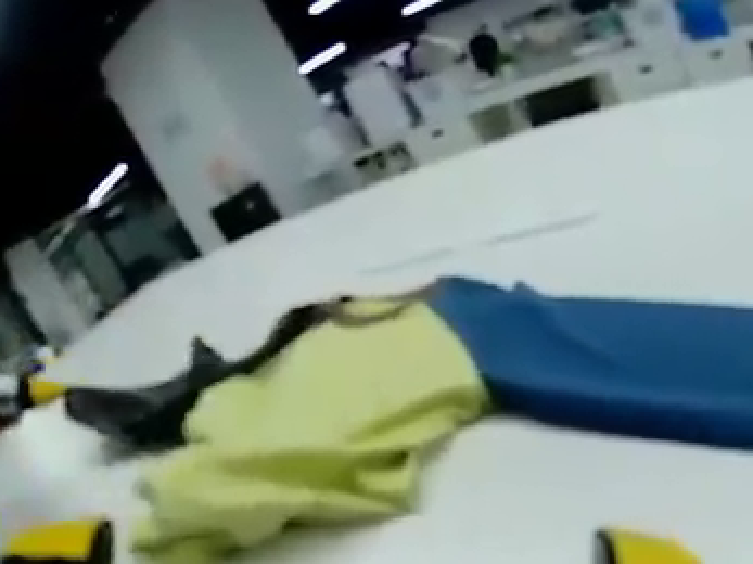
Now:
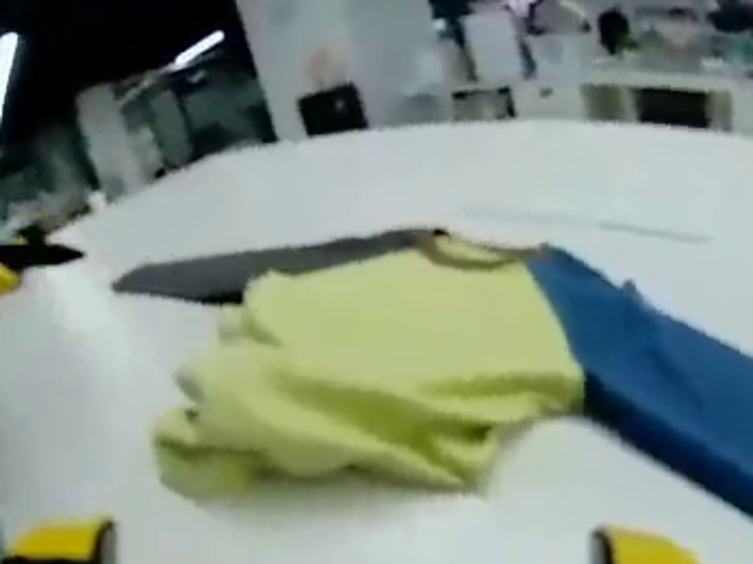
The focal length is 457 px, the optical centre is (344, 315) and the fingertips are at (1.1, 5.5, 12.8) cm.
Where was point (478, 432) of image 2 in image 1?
[398, 459]
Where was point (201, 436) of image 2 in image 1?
[162, 532]
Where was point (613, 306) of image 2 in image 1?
[507, 309]
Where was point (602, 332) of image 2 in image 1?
[500, 335]
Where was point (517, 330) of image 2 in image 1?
[423, 360]
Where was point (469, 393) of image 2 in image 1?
[386, 427]
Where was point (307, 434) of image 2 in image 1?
[248, 505]
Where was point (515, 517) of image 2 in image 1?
[451, 524]
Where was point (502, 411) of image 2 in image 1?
[417, 433]
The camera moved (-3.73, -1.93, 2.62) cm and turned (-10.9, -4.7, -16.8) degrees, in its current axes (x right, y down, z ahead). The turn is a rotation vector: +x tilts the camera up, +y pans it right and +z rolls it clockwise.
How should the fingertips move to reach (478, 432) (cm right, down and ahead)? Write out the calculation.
In image 1: (398, 459)
Lens distortion: too large to triangulate
Depth by eye ≈ 22.7 cm
Right of the camera ≈ 7.0 cm
Down from the camera ≈ 6.1 cm
Offset = (right, down, depth) − fingertips = (7.0, 6.1, 22.7) − (1.1, 5.5, 12.8) = (5.9, 0.6, 9.9) cm
Between the fingers? no
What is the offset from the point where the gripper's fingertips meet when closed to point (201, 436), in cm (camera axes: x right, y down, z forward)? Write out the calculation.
In image 1: (162, 532)
Lens distortion: too large to triangulate
Depth by eye ≈ 23.1 cm
Right of the camera ≈ -7.7 cm
Down from the camera ≈ 6.5 cm
Offset = (right, down, depth) − fingertips = (-7.7, 6.5, 23.1) − (1.1, 5.5, 12.8) = (-8.8, 1.0, 10.3) cm
Between the fingers? no
